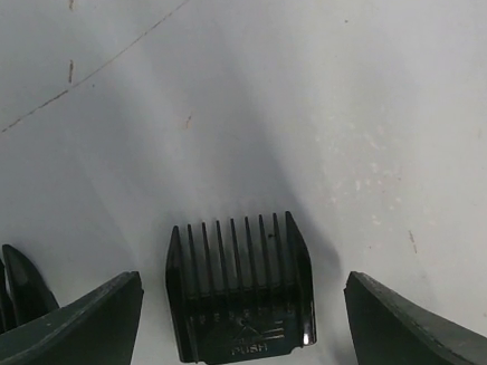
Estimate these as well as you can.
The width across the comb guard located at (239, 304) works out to 4.9 cm.
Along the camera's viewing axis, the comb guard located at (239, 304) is 15.3 cm out.
